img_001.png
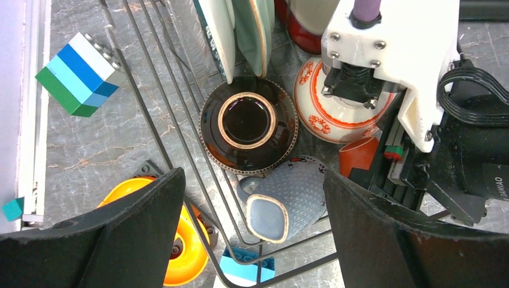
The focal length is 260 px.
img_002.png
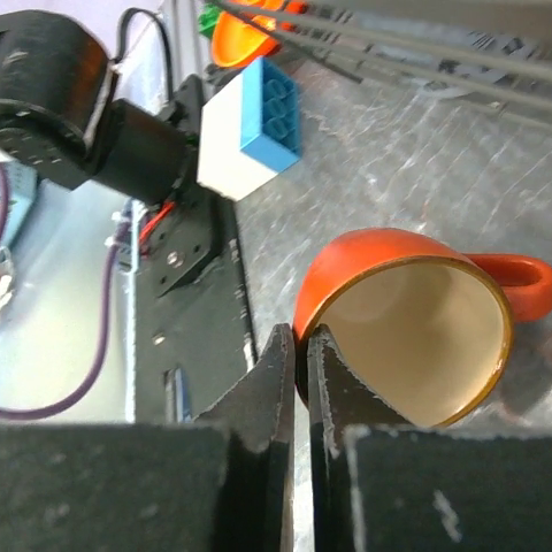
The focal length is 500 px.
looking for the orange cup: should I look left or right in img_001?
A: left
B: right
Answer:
B
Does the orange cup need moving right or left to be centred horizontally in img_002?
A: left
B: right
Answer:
A
